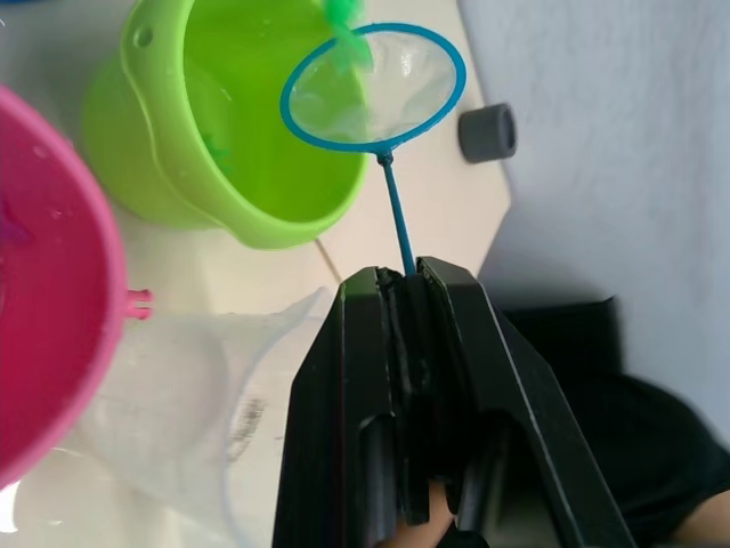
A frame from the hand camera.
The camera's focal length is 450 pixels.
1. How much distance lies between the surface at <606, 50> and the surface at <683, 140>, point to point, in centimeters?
Around 15.0 centimeters, point to point.
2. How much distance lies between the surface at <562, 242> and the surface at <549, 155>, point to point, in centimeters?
Around 16.3 centimeters, point to point.
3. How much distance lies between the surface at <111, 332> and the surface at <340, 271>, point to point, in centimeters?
Around 21.6 centimeters, point to point.
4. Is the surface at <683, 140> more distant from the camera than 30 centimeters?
Yes.
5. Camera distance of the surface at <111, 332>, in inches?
Somewhere near 5.5 inches.
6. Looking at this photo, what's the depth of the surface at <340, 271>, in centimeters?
34.6 centimeters, roughly.
